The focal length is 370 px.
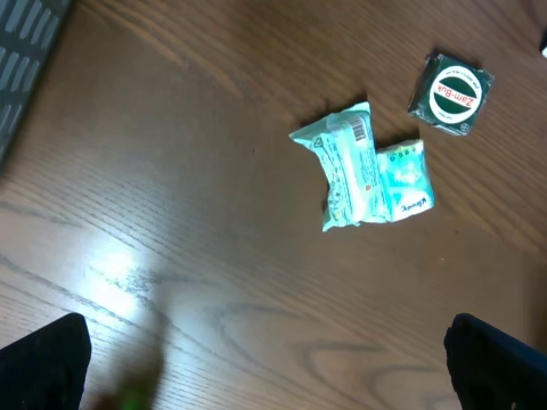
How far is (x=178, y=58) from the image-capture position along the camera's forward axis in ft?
1.107

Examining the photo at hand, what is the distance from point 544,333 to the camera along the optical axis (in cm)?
49.6

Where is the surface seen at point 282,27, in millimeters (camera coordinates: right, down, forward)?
(8, -168, 351)

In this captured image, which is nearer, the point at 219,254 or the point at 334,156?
the point at 334,156

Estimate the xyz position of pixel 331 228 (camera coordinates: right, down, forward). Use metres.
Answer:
(0.062, 0.025, 0.402)

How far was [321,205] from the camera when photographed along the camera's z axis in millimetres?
394

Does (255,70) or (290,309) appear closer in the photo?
(255,70)

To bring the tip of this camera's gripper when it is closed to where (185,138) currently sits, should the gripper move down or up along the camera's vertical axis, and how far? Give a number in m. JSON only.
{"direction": "up", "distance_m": 0.098}

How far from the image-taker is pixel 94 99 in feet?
1.081

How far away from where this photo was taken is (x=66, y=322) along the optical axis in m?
0.084

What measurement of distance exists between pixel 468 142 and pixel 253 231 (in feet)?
0.853

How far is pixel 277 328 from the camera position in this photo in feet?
1.350

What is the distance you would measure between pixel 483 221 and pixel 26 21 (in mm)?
483

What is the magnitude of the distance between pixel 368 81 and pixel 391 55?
36mm

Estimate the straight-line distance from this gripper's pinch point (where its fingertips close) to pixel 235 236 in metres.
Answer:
0.288

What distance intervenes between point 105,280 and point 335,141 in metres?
0.262

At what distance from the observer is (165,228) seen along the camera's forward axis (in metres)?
0.365

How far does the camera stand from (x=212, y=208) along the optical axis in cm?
37.1

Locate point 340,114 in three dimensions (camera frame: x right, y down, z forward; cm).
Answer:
(6.4, -8.7, 35.9)

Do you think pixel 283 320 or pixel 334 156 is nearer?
pixel 334 156

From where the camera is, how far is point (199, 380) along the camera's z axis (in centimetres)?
40.4

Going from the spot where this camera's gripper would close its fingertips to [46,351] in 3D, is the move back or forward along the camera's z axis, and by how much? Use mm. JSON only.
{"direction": "back", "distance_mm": 21}

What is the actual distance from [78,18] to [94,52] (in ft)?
0.098

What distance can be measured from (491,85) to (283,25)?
241mm

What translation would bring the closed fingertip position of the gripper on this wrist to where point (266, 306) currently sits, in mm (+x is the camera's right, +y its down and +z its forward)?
(-5, 77, 309)

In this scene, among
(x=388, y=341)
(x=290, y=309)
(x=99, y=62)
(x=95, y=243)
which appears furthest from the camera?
(x=388, y=341)

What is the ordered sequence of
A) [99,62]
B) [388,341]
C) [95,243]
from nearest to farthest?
[99,62] → [95,243] → [388,341]
